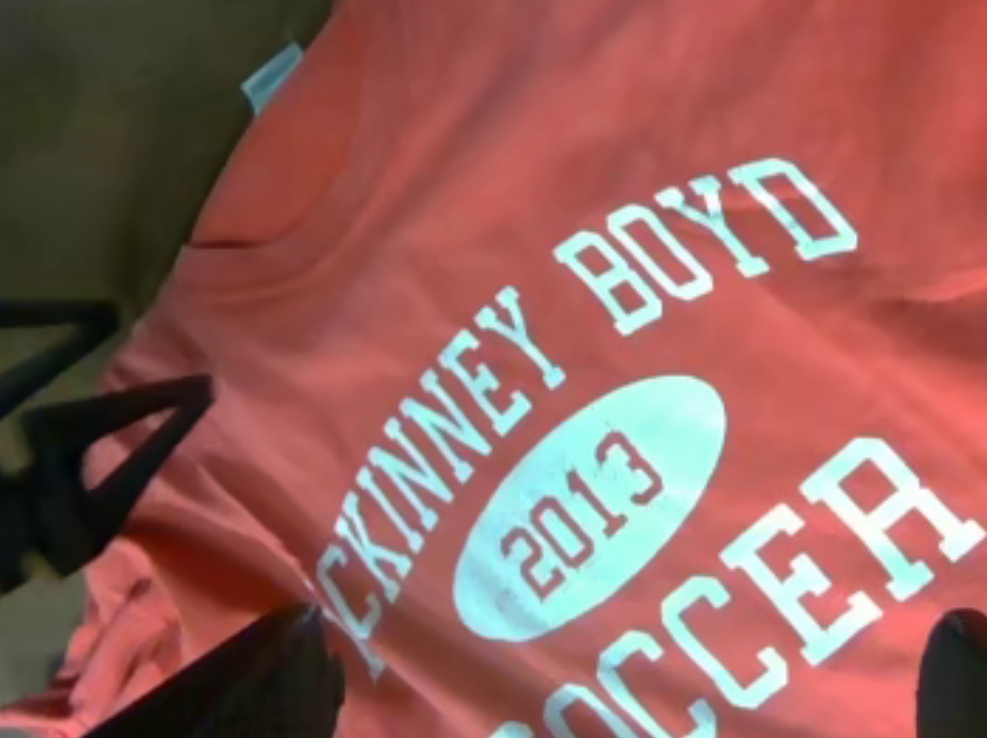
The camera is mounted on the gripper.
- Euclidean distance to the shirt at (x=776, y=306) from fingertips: 0.220 meters
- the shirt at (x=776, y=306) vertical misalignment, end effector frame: down 0.053 meters
